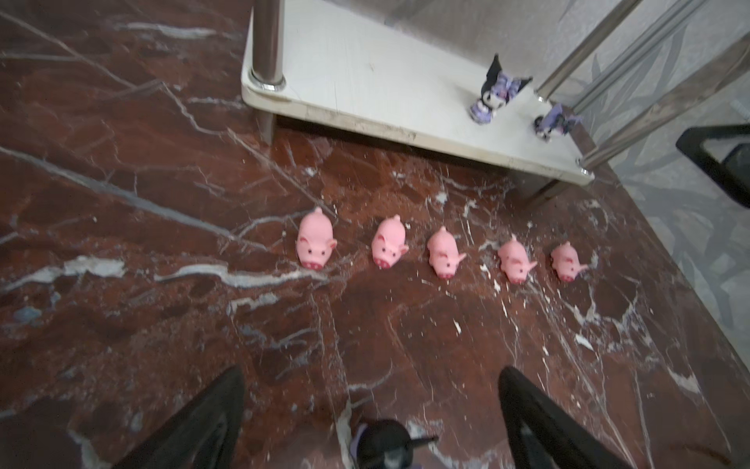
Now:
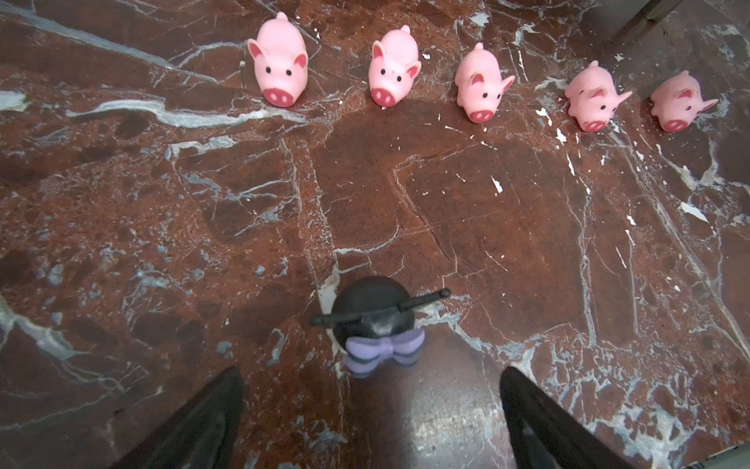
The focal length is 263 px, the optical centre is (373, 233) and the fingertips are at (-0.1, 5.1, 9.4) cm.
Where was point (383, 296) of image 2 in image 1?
[394, 437]
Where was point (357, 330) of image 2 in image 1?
[378, 466]
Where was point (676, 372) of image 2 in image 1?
out of view
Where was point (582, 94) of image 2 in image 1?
[508, 259]
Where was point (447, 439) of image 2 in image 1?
out of view
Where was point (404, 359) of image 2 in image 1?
out of view
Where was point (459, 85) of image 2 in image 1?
[430, 251]
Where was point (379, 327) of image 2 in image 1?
[393, 463]
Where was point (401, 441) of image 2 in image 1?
out of view
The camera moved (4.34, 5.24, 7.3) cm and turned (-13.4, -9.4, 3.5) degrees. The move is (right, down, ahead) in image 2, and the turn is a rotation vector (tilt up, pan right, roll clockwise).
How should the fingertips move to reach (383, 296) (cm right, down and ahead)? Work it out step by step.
In image 1: (394, 437)
Lens distortion: small
Corrected for the turn = (394, 437) rotated by (13.4, 9.4, -3.5) degrees = (442, 354)
Disparity in x = 442 - 383 = 59 px
Pixels from centre = 442 - 373 = 69 px
Depth = (focal length × move right - pixels from centre × move ahead) / disparity = (263 × 4.34 - 69 × 7.3) / 59 = (1141.42 - 503.7) / 59 = 637.72 / 59 = 10.8 cm
Right of the camera ≈ 0.4 cm
Down from the camera ≈ 2.4 cm
Offset = (right, down, depth) - fingertips = (0.4, 2.4, 10.8) - (-0.1, 5.1, 9.4) = (0.5, -2.7, 1.4) cm
Between the fingers? no
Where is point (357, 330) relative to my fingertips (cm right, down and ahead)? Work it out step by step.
In image 1: (378, 466)
Lens distortion: small
Corrected for the turn = (378, 466) rotated by (13.4, 9.4, -3.5) degrees = (428, 375)
Disparity in x = 428 - 357 = 71 px
Pixels from centre = 428 - 373 = 55 px
Depth = (focal length × move right - pixels from centre × move ahead) / disparity = (263 × 4.34 - 55 × 7.3) / 71 = (1141.42 - 401.5) / 71 = 739.92 / 71 = 10.4 cm
Right of the camera ≈ -0.6 cm
Down from the camera ≈ 3.6 cm
Offset = (right, down, depth) - fingertips = (-0.6, 3.6, 10.4) - (-0.1, 5.1, 9.4) = (-0.5, -1.5, 1.0) cm
Between the fingers? no
